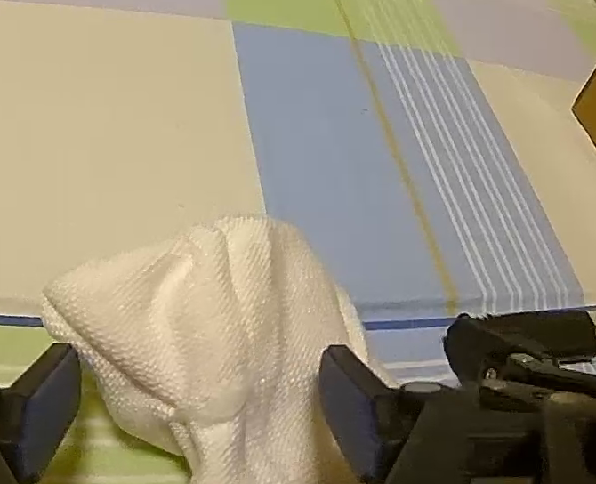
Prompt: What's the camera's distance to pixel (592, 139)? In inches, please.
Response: roughly 14.7 inches

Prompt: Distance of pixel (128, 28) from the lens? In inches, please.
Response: roughly 11.7 inches

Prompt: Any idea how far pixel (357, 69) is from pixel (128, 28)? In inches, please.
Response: roughly 4.7 inches

